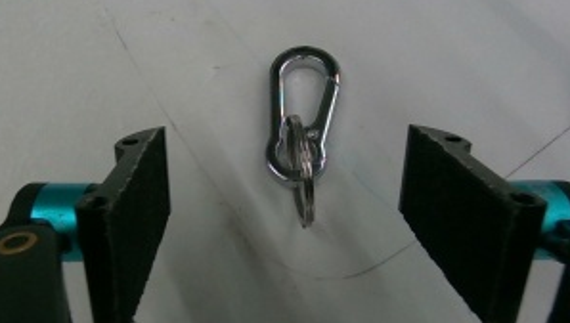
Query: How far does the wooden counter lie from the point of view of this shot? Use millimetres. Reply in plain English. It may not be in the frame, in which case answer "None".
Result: None
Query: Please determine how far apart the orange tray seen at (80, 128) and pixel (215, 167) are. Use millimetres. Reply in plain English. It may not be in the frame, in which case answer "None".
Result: None
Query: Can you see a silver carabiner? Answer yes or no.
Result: yes
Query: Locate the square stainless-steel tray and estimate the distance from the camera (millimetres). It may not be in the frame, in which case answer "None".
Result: None
